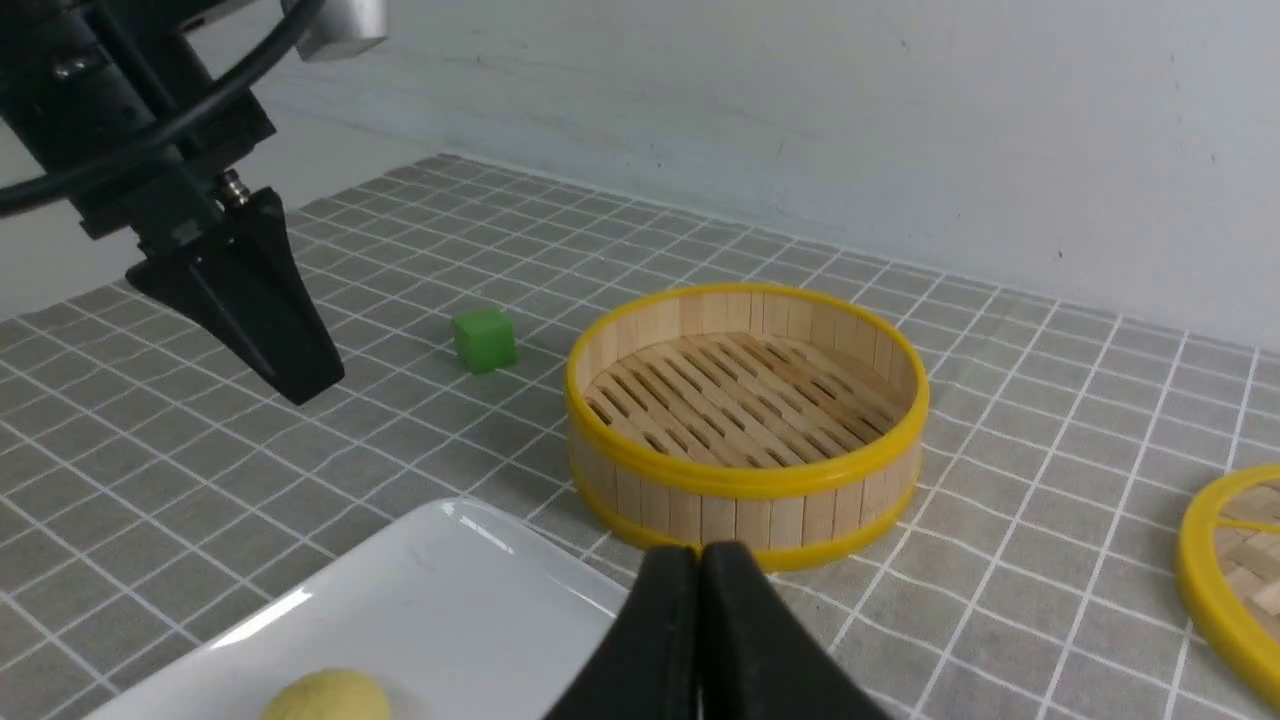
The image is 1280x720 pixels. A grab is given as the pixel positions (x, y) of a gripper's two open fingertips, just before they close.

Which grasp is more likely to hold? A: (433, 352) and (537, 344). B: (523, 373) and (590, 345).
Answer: A

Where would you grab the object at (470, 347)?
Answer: [[444, 358], [528, 347]]

